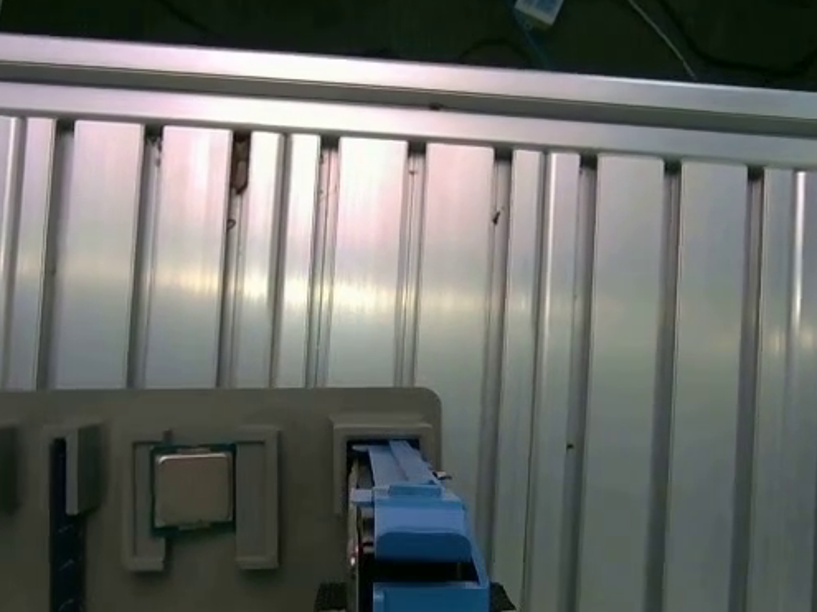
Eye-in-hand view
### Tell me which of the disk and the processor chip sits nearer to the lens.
The disk.

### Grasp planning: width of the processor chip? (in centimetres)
3.2 cm.

